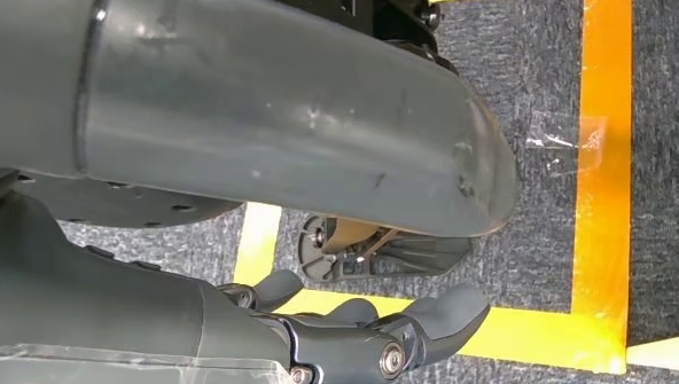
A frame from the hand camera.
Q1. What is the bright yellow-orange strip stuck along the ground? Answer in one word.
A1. Tape

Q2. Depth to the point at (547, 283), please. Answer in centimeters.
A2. Around 64.1 centimeters.

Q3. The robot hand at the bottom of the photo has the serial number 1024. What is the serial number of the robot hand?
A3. The robot hand's serial number is 1024.

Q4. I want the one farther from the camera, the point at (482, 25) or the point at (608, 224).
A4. That's the point at (482, 25).

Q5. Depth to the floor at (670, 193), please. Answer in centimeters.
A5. The depth is 62.0 centimeters.

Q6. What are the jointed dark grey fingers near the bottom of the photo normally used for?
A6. Gripping and holding things

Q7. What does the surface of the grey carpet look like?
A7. Speckled light and dark grey

